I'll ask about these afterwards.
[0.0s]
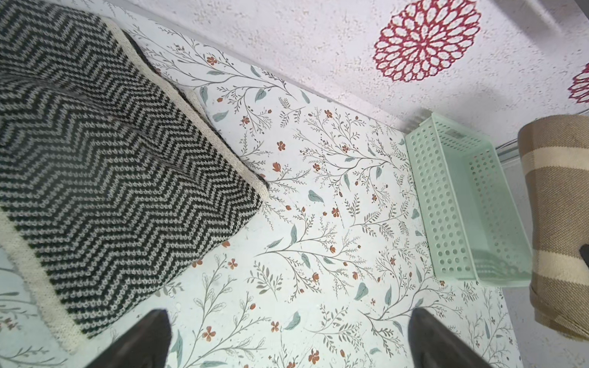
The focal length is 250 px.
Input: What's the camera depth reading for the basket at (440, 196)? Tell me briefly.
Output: Roughly 50.3 centimetres from the viewpoint.
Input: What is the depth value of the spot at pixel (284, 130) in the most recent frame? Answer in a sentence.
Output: The camera is 43.3 centimetres from the spot at pixel (284, 130) in the most recent frame.
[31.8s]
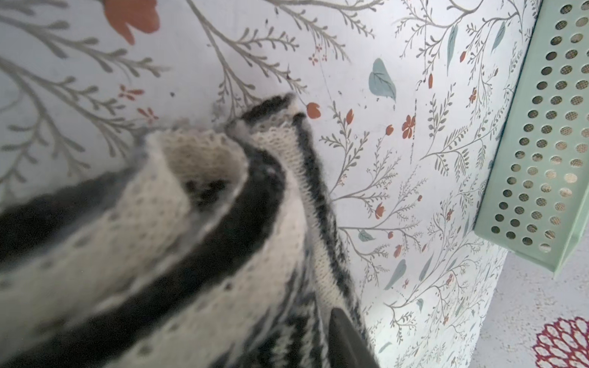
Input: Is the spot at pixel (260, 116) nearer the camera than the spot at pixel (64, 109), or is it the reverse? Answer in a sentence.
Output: That would be the spot at pixel (64, 109).
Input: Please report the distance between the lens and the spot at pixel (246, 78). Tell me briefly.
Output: About 9.9 centimetres.
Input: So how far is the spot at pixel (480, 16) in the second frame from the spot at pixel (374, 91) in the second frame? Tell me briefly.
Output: Around 13.9 centimetres, point to point.
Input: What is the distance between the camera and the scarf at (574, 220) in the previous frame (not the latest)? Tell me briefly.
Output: 34.8 centimetres, roughly.
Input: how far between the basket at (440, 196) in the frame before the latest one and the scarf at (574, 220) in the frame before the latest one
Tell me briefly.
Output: Approximately 18.4 centimetres.
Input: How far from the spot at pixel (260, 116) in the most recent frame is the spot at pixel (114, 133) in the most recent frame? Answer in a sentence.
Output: I'd say 5.0 centimetres.
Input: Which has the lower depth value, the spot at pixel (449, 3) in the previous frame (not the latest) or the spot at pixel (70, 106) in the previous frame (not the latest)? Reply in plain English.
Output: Closer: the spot at pixel (70, 106) in the previous frame (not the latest)
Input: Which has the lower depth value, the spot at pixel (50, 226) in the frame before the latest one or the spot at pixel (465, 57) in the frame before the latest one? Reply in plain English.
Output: Closer: the spot at pixel (50, 226) in the frame before the latest one
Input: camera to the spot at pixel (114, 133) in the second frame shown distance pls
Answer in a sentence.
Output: The spot at pixel (114, 133) in the second frame shown sits about 7.9 centimetres away.
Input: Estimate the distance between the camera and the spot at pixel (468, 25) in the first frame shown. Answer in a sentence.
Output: The depth is 40.5 centimetres.
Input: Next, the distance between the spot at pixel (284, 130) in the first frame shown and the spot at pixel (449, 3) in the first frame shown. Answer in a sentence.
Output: That's roughly 30.9 centimetres.
